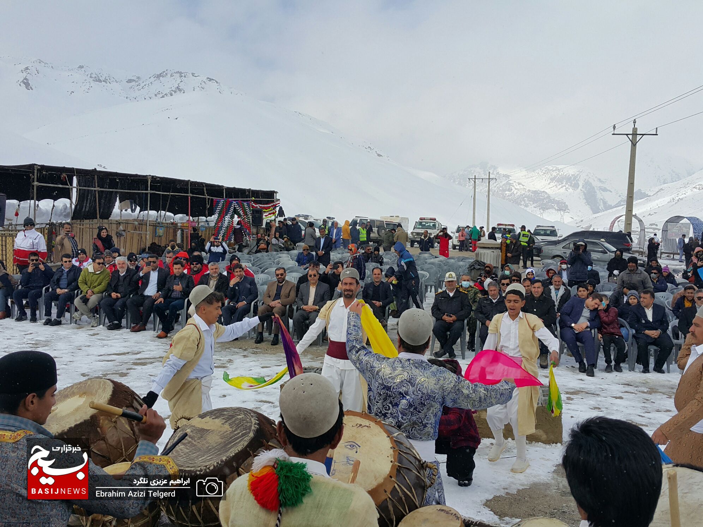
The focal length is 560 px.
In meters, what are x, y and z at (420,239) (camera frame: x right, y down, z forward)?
(3.71, -1.29, 30.16)

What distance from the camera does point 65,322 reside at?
36.3 ft

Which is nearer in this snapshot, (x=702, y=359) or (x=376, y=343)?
(x=702, y=359)

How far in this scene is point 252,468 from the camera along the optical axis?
200 cm

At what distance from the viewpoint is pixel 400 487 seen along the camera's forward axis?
9.47ft

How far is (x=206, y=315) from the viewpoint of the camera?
4.30 m

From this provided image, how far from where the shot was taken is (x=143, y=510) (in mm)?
2787

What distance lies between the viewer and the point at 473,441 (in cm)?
448

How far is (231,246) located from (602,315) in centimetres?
1658

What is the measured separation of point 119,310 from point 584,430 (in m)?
10.1

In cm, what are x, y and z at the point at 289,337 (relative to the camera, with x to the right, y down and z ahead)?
(-55, 66, 496)

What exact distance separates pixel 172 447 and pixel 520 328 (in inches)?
133

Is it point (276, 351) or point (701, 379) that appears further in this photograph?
point (276, 351)

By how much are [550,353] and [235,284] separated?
6785 mm

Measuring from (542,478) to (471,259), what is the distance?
15.6 metres

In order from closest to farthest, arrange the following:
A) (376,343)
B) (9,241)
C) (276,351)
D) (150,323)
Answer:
(376,343), (276,351), (150,323), (9,241)

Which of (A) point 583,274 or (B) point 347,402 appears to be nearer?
(B) point 347,402

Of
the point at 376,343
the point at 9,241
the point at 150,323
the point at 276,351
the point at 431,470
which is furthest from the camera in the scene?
the point at 9,241

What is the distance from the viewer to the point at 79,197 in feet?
60.4

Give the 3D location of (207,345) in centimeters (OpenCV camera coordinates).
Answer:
(-112, 64, 434)

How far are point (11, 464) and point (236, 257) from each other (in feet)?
32.3

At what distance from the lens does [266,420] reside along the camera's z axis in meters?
3.45

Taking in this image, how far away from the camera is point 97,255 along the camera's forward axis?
10898 mm
